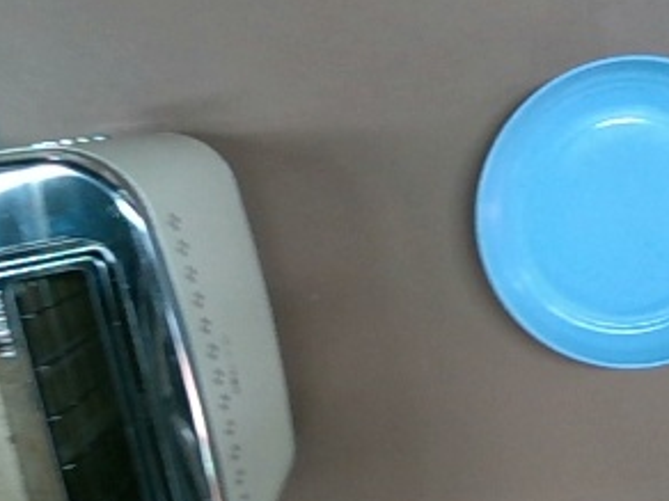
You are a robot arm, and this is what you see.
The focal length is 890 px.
If I'm looking through this camera, how far away is point <3, 179>? In mm, please. Roughly is fine.

About 410 mm.

Under 200 mm from the camera, point <640, 40>? Reply YES or NO.

NO.

closer to camera: point <79, 259> or point <610, 225>?

Point <79, 259>.

How far into the scene is point <381, 474>, counting from the camera? In mm, please. Roughly is fine.

About 607 mm.

